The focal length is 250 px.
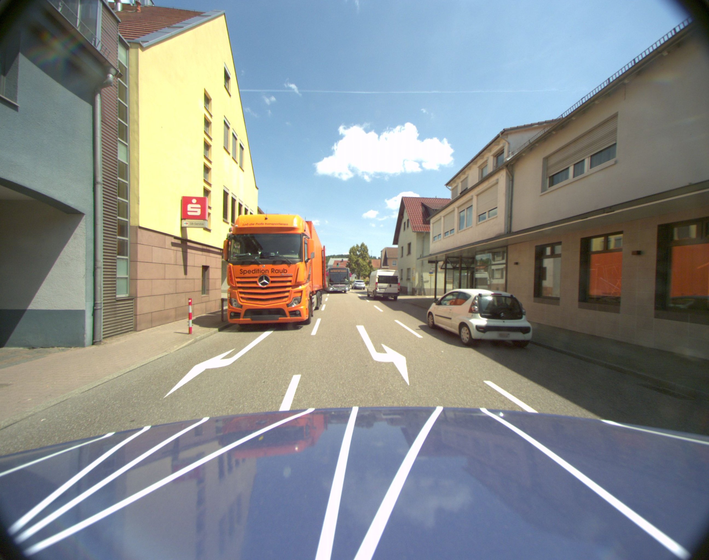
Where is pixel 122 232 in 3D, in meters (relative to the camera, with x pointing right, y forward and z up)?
(-6.41, 6.82, 1.39)

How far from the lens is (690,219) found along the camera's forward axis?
5207 mm

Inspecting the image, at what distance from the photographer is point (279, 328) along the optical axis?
9025 millimetres

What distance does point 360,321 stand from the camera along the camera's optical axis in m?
10.2

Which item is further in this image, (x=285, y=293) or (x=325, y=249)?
(x=325, y=249)

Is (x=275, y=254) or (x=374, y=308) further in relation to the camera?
(x=374, y=308)

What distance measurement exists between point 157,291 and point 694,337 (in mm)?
13474

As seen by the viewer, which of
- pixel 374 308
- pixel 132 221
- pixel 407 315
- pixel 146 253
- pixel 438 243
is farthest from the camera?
pixel 438 243

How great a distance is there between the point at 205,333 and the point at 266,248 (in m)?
3.69

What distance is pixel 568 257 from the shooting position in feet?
26.6

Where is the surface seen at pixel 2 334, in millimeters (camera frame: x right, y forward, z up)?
(-7478, 5273, -1093)

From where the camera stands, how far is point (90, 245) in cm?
555

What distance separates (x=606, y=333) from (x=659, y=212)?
333 centimetres

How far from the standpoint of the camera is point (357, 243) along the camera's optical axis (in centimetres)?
6710

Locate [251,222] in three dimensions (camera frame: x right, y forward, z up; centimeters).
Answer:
(-332, 792, 190)

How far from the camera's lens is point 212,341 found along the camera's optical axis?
7.17 metres

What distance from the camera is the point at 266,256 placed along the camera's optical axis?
9.70 m

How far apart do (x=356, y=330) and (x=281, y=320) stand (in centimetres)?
238

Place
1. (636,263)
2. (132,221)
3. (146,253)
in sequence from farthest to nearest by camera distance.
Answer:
(146,253) > (132,221) > (636,263)

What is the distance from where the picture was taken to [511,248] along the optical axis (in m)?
10.9

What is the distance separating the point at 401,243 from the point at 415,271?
8.38 meters

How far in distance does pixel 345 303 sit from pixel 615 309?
45.0 ft

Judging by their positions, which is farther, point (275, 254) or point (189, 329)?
point (275, 254)
